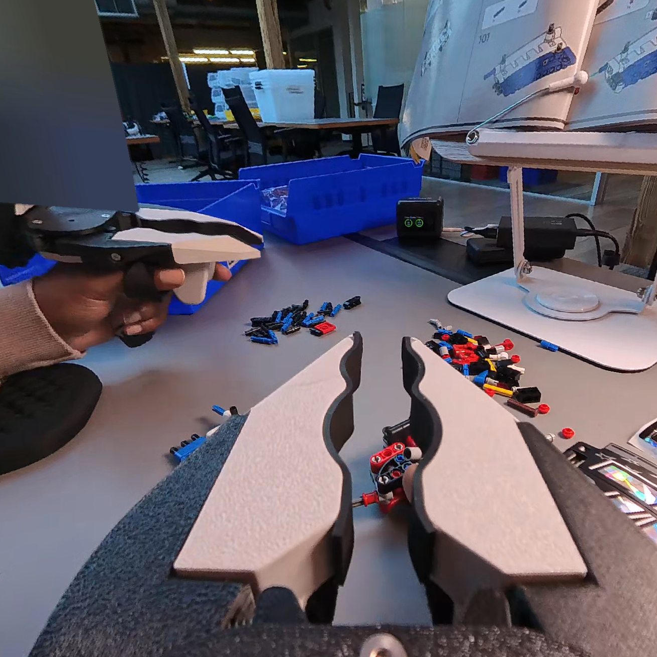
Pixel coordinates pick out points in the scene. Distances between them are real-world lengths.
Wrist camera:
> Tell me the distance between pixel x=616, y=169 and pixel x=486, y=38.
approx. 17 cm
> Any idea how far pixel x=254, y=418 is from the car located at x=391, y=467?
approx. 14 cm
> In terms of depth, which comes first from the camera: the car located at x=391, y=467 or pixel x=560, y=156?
the car located at x=391, y=467
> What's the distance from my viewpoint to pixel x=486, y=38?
approx. 37 cm
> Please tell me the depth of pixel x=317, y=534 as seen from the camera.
approx. 7 cm
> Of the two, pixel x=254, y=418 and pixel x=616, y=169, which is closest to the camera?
pixel x=254, y=418
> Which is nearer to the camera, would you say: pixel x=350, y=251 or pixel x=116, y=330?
pixel x=116, y=330
